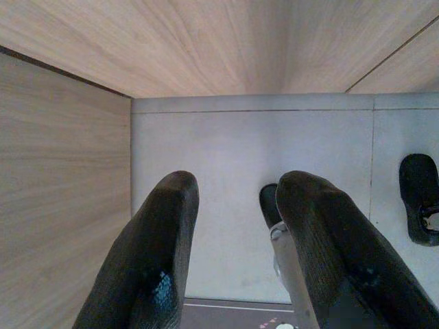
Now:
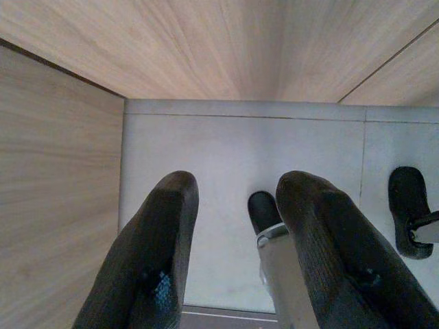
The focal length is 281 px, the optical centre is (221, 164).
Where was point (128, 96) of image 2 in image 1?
[135, 96]
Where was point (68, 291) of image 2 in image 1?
[87, 290]
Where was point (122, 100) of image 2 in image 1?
[129, 100]
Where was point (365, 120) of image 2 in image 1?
[373, 109]
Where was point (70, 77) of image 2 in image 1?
[78, 81]
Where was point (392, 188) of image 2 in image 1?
[402, 176]
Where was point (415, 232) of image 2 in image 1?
[427, 219]
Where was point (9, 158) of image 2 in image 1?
[24, 166]
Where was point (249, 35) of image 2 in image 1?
[254, 33]
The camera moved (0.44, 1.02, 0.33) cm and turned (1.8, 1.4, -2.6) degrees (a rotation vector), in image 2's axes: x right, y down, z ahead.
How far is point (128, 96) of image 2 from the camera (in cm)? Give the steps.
Match in image 1: (135, 96)
Lens distortion: small
With the camera's turn undone = (135, 96) rotated by (-1.8, -1.4, 2.6) degrees = (131, 101)
Parallax in y = 101 − 96 = 5 px, too small to triangulate
Estimated depth ≈ 67.4 cm
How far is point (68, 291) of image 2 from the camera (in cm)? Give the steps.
Match in image 1: (87, 290)
Lens distortion: small
With the camera's turn undone = (87, 290) rotated by (-1.8, -1.4, 2.6) degrees = (70, 296)
Parallax in y = 296 − 291 = 5 px, too small to triangulate
Estimated depth ≈ 53.1 cm
